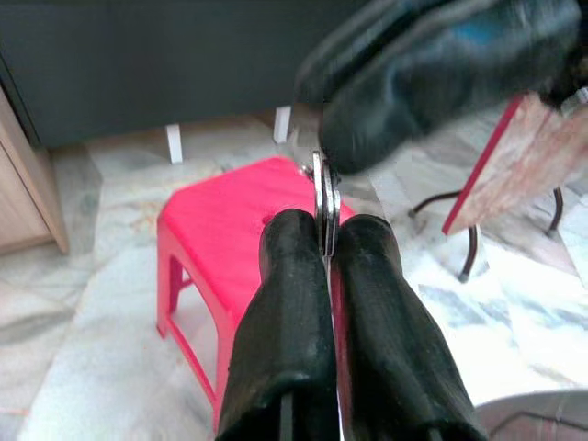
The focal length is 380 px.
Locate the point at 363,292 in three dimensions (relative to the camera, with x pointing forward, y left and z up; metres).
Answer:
(0.069, -0.012, -0.013)

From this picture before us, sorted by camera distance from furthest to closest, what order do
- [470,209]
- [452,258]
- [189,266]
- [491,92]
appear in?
[452,258] → [470,209] → [189,266] → [491,92]

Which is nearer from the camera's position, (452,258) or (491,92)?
(491,92)

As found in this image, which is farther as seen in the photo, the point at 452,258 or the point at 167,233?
the point at 452,258

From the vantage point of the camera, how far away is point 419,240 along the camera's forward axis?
3.932 ft

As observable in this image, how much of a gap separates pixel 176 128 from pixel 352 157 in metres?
1.145

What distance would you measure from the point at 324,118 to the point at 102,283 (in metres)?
0.985

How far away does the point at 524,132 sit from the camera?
764 mm

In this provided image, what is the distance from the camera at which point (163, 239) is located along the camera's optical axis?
0.604 metres

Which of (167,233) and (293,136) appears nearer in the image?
(167,233)

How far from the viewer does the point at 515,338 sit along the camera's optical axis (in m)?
1.009

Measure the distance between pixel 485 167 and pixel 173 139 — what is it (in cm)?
88.0

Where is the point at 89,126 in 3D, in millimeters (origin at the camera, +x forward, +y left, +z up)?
(924, 520, 240)

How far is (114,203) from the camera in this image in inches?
43.09

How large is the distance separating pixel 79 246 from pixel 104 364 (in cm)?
33.8

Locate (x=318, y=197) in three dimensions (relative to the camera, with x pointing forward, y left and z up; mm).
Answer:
(96, -5, 6)

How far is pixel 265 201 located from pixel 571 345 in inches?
38.38

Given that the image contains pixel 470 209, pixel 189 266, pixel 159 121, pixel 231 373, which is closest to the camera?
pixel 231 373

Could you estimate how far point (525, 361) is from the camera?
967 mm

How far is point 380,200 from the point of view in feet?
4.241

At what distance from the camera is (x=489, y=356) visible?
0.958 m

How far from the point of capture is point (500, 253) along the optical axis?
121.2 centimetres
